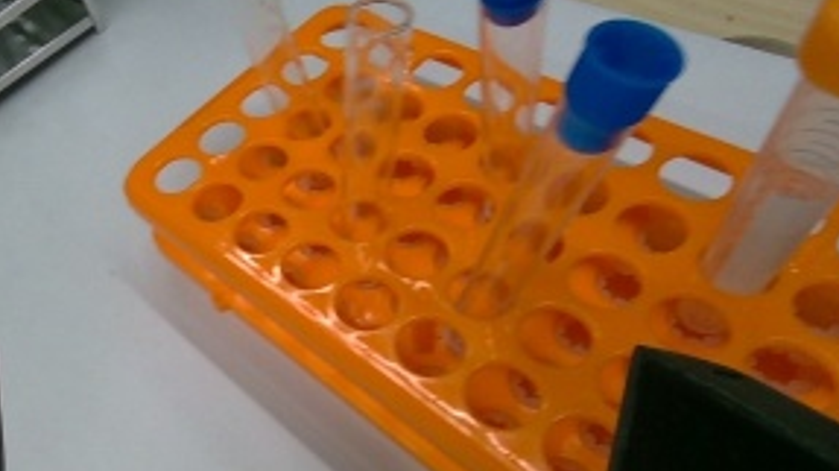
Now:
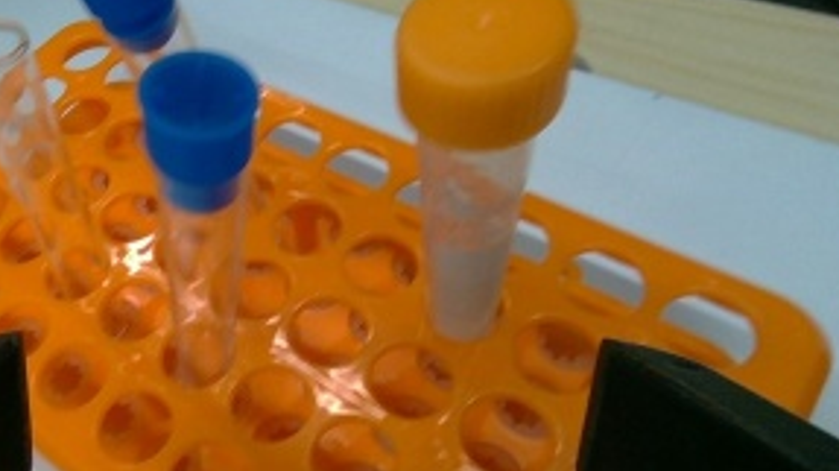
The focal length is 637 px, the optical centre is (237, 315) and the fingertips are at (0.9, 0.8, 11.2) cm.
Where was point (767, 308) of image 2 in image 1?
out of view
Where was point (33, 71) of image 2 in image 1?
[407, 40]
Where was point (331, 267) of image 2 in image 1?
[604, 228]
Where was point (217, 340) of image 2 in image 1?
[524, 273]
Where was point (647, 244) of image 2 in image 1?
out of view
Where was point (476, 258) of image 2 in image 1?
[804, 209]
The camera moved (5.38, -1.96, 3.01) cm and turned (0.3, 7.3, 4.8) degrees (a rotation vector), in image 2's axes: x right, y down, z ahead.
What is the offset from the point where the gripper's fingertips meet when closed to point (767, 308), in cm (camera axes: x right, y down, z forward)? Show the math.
Match in image 1: out of view, so can't triangulate
Depth by eye ≈ 13.5 cm
Right of the camera ≈ 11.4 cm
Down from the camera ≈ -0.1 cm
From the fingertips = (right, down, depth) - fingertips = (11.4, -0.1, 13.5) - (0.9, 0.8, 11.2) = (10.5, -0.9, 2.3) cm
Is that point where the fingertips would close? no
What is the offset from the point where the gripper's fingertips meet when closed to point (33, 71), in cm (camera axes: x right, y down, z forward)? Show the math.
Match in image 1: (407, 40)
Lens distortion: small
Without the rotation = (407, 40) rotated by (-0.3, -7.3, -4.8) degrees = (300, 41)
Shift in x = 300 - 33 = 267 px
Pixels from centre = 300 - 237 = 63 px
Depth = (focal length × move right - pixels from centre × move ahead) / shift = (637 × 5.38 - 63 × 3.01) / 267 = (3427.06 - 189.63) / 267 = 3237.43 / 267 = 12.1 cm
Right of the camera = (x - centre x) × depth / focal length = (33 - 237) × 12.1 / 637 = -3.9 cm
Down from the camera = (y - centre y) × depth / focal length = (71 - 315) × 12.1 / 637 = -4.6 cm
From the fingertips = (right, down, depth) - fingertips = (-3.9, -4.6, 12.1) - (0.9, 0.8, 11.2) = (-4.8, -5.4, 0.9) cm
Is that point where the fingertips would close? no
